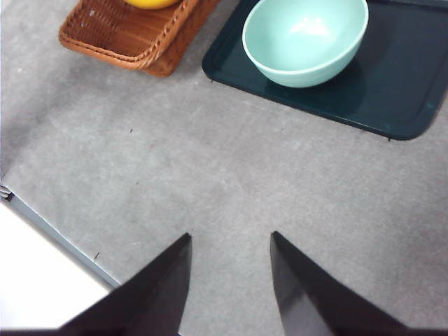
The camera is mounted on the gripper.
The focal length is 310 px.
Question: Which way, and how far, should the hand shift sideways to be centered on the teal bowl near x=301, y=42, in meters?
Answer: Around 0.082m to the right.

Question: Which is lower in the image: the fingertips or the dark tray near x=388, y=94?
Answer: The fingertips are lower in the image.

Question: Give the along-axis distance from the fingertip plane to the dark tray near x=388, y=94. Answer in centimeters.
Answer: Looks like 21.2cm.

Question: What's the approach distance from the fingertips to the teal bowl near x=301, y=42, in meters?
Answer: Around 0.285m to go.

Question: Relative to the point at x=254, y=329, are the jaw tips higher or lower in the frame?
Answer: The jaw tips are higher in the frame.

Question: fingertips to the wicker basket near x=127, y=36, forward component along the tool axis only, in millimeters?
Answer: I'd say 405mm.

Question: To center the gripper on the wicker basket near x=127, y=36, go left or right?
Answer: The wicker basket near x=127, y=36? left.

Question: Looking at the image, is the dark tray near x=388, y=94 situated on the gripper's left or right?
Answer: Right, judging by the image.

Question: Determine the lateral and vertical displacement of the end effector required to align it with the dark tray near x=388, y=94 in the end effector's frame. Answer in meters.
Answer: Move the gripper 0.155m to the right and 0.026m up.

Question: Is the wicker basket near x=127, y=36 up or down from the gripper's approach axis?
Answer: Shift up.

